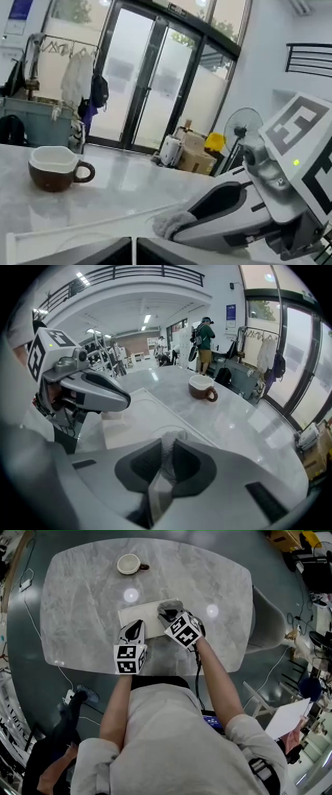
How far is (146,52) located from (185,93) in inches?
39.59

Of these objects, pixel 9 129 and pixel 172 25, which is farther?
pixel 172 25

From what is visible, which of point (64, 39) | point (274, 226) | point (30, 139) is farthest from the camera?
point (64, 39)

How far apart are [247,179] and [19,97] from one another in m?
2.545

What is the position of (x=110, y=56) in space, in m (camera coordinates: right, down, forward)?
(-0.824, -1.240, 2.381)

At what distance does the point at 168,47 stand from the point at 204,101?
4.186ft

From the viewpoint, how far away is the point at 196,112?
130.44 inches

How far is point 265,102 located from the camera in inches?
110.07

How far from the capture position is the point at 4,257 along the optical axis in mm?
89

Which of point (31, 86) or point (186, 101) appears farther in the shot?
point (186, 101)

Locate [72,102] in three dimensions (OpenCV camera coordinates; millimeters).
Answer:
(-1281, -463, 1994)

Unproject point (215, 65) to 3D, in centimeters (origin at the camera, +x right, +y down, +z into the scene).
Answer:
(103.0, -138.6, 324.9)

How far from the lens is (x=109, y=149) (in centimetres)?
266.9

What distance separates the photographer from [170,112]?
308.2cm

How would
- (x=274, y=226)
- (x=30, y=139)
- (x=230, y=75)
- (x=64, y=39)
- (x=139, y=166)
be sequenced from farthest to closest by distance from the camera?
(x=230, y=75) → (x=64, y=39) → (x=30, y=139) → (x=139, y=166) → (x=274, y=226)

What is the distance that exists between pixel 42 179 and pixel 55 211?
6.4 cm

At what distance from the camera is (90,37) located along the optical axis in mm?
2164

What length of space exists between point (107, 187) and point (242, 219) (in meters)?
0.302

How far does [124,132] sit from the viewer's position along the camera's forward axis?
2.793 m

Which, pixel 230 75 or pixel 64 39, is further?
pixel 230 75

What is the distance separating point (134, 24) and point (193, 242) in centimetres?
299.6

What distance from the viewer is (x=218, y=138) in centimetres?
320.0

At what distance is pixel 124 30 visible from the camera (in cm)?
236.6
